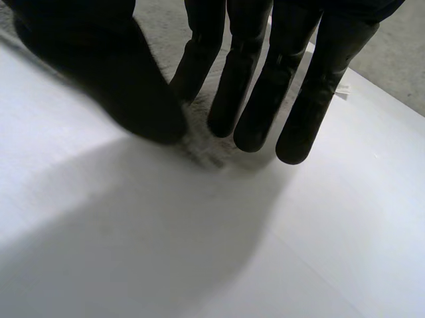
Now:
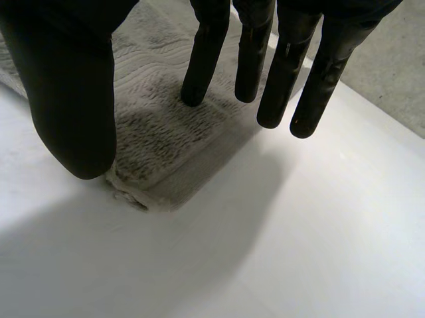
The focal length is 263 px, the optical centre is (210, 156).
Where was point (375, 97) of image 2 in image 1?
[403, 95]
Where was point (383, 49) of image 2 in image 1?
[413, 47]
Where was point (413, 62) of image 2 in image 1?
out of view
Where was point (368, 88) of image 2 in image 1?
[396, 86]
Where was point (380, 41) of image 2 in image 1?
[409, 39]
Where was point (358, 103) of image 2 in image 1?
[386, 101]
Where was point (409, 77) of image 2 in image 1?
out of view
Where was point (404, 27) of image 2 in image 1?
out of view
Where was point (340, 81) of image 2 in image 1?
[368, 79]
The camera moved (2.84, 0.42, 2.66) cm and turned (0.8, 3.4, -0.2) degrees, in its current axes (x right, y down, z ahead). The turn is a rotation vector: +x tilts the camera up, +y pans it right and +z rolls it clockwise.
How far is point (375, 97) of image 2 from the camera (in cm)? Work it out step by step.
In image 1: (403, 95)
Lens distortion: small
Without the rotation = (403, 95) rotated by (-0.8, -3.4, 0.2) degrees = (380, 102)
Shift in x = 380 - 375 = 5 px, too small to triangulate
Depth by eye ≈ 51.7 cm
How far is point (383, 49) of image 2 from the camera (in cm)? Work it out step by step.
In image 1: (413, 47)
Lens distortion: small
Without the rotation = (413, 47) rotated by (-0.8, -3.4, 0.2) degrees = (388, 56)
Shift in y = 56 - 49 = 7 px, too small to triangulate
Depth by eye ≈ 48.3 cm
